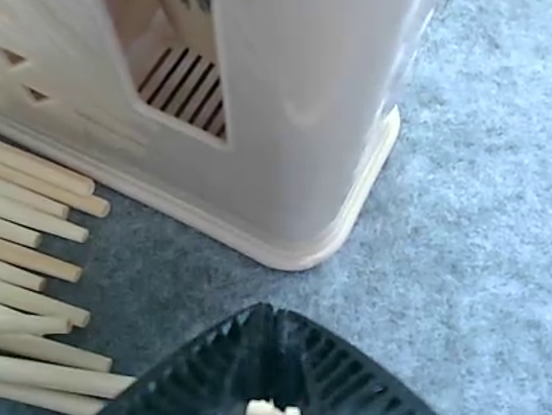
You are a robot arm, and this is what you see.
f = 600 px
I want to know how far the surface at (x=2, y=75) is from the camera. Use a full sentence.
The estimated depth of the surface at (x=2, y=75) from the camera is 15.4 cm.

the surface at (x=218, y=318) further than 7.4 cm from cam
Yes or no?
yes

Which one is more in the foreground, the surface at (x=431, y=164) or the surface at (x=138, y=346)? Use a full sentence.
Of the two, the surface at (x=431, y=164) and the surface at (x=138, y=346), the one nearest the camera is the surface at (x=138, y=346).

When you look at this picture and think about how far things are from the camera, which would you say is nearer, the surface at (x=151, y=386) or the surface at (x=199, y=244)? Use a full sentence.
Measured from the camera, the closer of the surface at (x=151, y=386) and the surface at (x=199, y=244) is the surface at (x=151, y=386).

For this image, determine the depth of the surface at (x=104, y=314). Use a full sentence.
The surface at (x=104, y=314) lies at roughly 16.6 cm from the camera.

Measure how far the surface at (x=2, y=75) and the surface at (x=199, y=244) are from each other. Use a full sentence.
The segment joining the surface at (x=2, y=75) and the surface at (x=199, y=244) has a length of 6.7 cm.

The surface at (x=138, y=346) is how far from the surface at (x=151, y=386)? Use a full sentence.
From the surface at (x=151, y=386) to the surface at (x=138, y=346) it is 6.8 cm.

